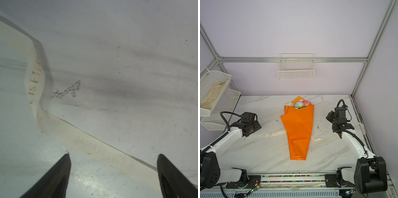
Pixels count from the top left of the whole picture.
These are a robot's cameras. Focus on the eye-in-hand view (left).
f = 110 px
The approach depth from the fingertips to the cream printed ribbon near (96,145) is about 63 millimetres.
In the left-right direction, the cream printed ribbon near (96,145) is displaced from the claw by 27 millimetres left.
